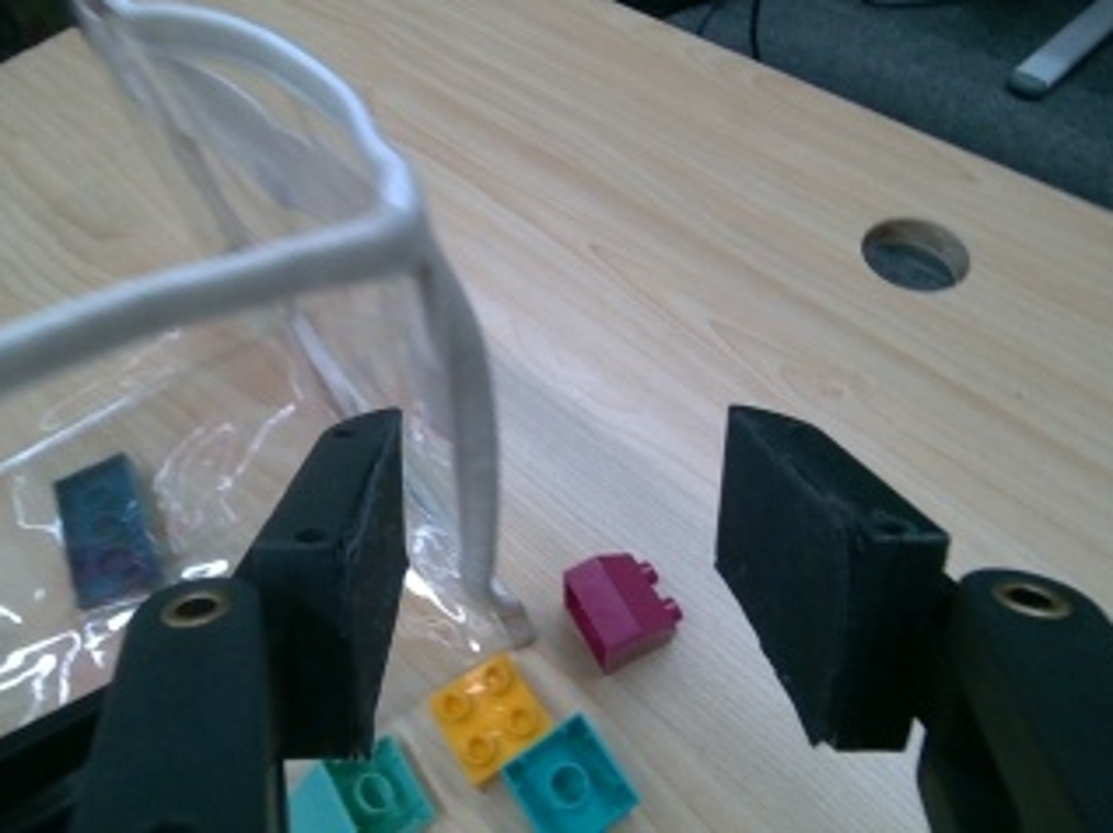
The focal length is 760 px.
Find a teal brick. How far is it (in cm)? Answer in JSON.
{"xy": [568, 778], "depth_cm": 23.8}
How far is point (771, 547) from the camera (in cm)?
8.6
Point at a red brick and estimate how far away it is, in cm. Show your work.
Pixel: (621, 607)
Edges: (595, 558), (645, 650)
Size in pixels = √((645 − 595)² + (650 − 558)²) = 105 px
True size ≈ 3.5 cm
Depth = focal length × true size ÷ size in pixels = 760 × 3.5 ÷ 105 = 25.3 cm
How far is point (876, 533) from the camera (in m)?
0.069
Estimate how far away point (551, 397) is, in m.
0.338
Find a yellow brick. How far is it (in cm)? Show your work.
Pixel: (491, 708)
Edges: (449, 746), (534, 689)
Size in pixels = √((534 − 449)² + (746 − 689)²) = 102 px
True size ≈ 3.3 cm
Depth = focal length × true size ÷ size in pixels = 760 × 3.3 ÷ 102 = 24.6 cm
